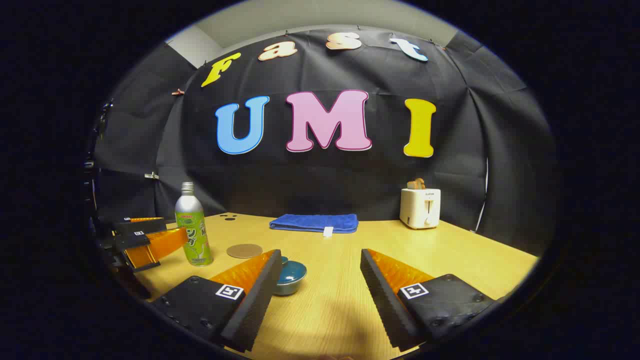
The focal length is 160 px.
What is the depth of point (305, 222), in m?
0.66
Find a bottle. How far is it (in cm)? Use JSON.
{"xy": [192, 227], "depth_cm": 22.9}
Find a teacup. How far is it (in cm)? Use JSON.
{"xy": [293, 274], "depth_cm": 19.2}
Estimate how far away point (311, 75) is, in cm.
65.0
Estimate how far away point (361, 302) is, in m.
0.17
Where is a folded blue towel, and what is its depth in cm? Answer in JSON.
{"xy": [315, 222], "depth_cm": 66.9}
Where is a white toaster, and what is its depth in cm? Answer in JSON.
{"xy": [420, 206], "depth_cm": 50.5}
